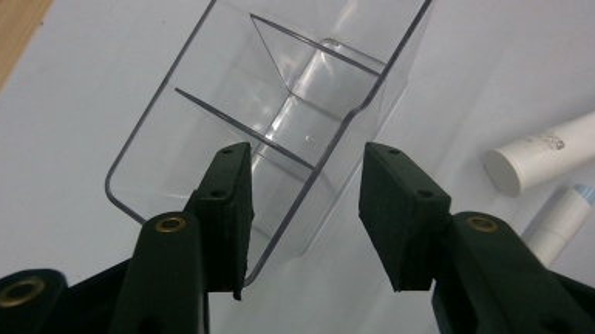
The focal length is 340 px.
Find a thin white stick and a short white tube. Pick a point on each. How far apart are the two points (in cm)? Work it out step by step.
Thin white stick: pixel (560, 221), depth ≈ 16.5 cm
Short white tube: pixel (550, 146), depth ≈ 15.5 cm
Offset across the image ≈ 3.9 cm
Depth offset = 16.5 - 15.5 = 1.0 cm
Distance = √(offset across the image² + depth offset²) = √(3.9² + 1.0²) = 4.0 cm
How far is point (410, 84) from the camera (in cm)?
19.5
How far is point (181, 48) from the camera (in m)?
0.227
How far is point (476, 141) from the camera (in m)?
0.184
